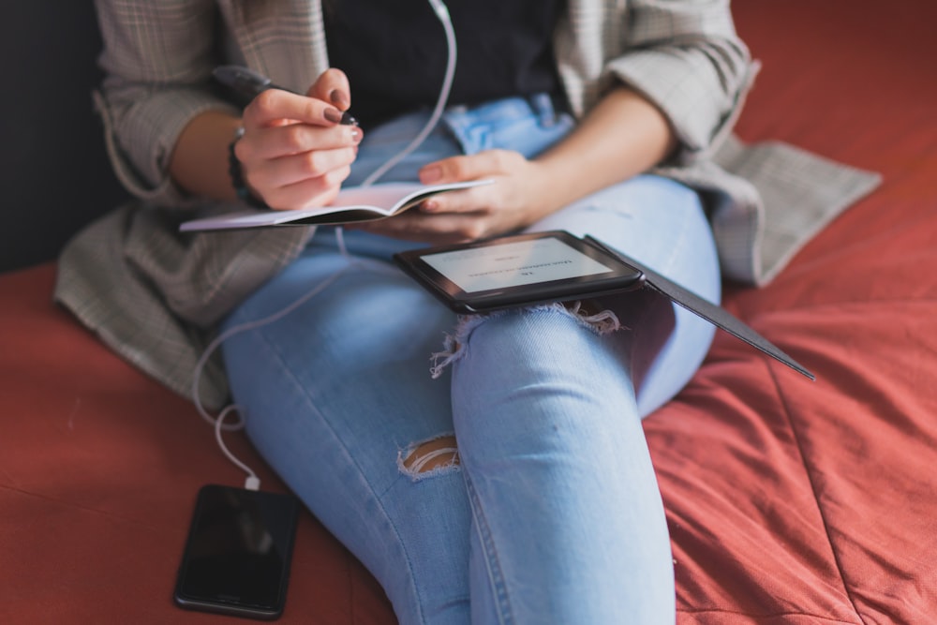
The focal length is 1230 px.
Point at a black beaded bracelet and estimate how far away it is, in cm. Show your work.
Position in the image: (239, 175)
Edges: (237, 129), (249, 205)
Apparent size = √((249 − 237)² + (205 − 129)²) = 77 px
Real size ≈ 6.4 cm
Depth = focal length × real size ÷ apparent size = 1230 × 6.4 ÷ 77 = 102.2 cm
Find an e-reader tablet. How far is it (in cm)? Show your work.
Position in the image: (555, 279)
Edges: (394, 257), (813, 377)
Apparent size = √((813 − 394)² + (377 − 257)²) = 436 px
Real size ≈ 31.6 cm
Depth = focal length × real size ÷ apparent size = 1230 × 31.6 ÷ 436 = 89.1 cm
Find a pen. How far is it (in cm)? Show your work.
Position in the image: (257, 85)
Edges: (214, 70), (356, 121)
Apparent size = √((356 − 214)² + (121 − 70)²) = 151 px
Real size ≈ 11.9 cm
Depth = focal length × real size ÷ apparent size = 1230 × 11.9 ÷ 151 = 96.9 cm
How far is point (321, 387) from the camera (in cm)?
95.9
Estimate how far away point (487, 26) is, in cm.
112.8
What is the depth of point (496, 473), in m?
0.815
